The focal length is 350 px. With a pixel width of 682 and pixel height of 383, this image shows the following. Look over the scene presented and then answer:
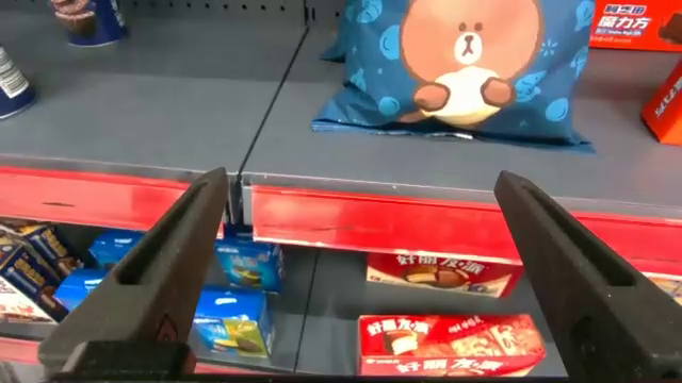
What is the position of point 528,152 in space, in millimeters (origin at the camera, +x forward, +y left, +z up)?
(258, -140, 28)

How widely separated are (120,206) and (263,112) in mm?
134

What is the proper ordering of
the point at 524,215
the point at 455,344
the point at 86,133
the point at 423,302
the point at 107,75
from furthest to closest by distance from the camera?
the point at 423,302, the point at 455,344, the point at 107,75, the point at 86,133, the point at 524,215

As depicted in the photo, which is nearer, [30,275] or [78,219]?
[78,219]

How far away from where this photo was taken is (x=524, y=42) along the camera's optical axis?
215 mm

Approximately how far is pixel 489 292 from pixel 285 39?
1.736 feet

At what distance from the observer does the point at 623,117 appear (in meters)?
0.292

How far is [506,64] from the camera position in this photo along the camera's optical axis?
222 millimetres

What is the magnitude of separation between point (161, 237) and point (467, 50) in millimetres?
211

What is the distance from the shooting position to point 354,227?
0.244 meters

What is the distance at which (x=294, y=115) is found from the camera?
11.66 inches

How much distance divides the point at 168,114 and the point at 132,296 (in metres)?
0.272

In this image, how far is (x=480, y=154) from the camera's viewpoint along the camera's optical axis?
255 millimetres

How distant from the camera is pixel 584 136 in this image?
0.273m

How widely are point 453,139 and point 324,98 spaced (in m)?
0.120

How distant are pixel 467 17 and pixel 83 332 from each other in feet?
0.781

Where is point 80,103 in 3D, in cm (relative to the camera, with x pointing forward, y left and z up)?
(32.3, 24.1, 8.1)

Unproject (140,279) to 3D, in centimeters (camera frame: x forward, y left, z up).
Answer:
(7.8, 4.5, -2.0)

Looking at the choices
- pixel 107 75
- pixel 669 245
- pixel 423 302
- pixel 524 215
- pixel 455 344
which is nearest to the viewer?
pixel 524 215

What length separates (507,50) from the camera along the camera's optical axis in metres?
0.219

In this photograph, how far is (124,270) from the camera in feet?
0.253

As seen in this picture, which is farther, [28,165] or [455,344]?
[455,344]
